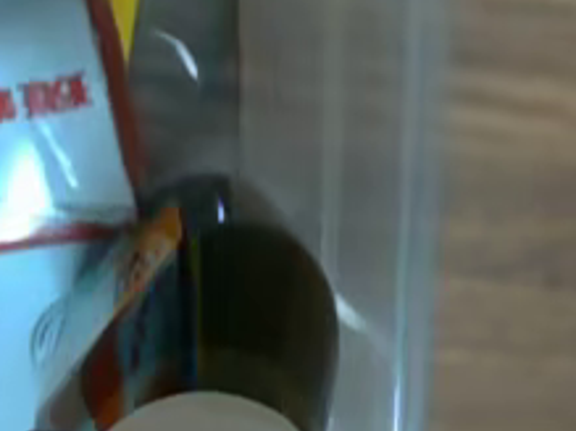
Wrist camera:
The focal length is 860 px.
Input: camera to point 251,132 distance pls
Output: 21.2 centimetres
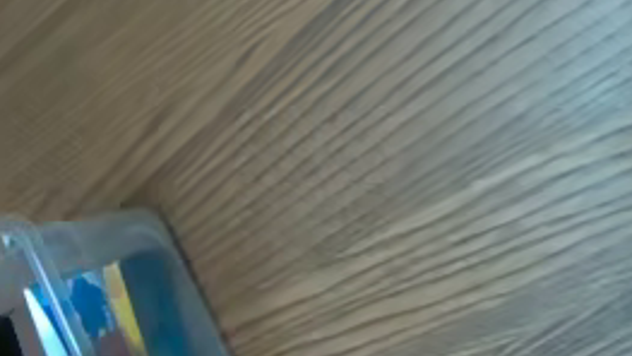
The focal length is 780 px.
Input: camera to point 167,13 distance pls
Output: 44.6 centimetres
